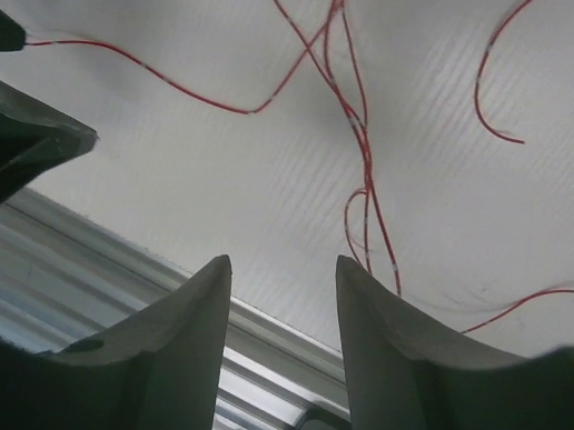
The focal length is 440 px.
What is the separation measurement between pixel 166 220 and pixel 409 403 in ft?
0.756

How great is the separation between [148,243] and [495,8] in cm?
23.2

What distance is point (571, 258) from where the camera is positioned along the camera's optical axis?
23.0 centimetres

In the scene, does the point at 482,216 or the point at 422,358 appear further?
the point at 482,216

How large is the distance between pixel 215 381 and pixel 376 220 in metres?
0.148

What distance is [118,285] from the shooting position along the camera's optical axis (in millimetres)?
301

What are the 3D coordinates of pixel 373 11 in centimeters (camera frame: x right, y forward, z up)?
(4.1, 20.5, 9.6)

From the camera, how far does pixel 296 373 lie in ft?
0.988

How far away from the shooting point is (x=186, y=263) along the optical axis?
0.282 m

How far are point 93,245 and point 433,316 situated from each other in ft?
0.739

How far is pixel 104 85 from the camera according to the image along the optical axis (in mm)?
246

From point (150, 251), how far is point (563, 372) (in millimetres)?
274

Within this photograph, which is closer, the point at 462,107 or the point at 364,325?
the point at 364,325

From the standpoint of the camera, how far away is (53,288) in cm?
31.2

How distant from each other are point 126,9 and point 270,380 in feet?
0.823

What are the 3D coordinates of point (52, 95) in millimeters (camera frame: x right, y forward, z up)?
(-139, 255, 71)

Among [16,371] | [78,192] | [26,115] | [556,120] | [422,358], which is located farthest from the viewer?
[78,192]

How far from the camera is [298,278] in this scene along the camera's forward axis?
26.9 cm

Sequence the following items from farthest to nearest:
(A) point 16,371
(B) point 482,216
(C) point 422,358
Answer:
(B) point 482,216 → (C) point 422,358 → (A) point 16,371

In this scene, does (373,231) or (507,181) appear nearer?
(507,181)

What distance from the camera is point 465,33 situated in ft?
0.661

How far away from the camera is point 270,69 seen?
8.85 inches

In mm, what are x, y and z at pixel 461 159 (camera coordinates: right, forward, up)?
(89, 223, 29)
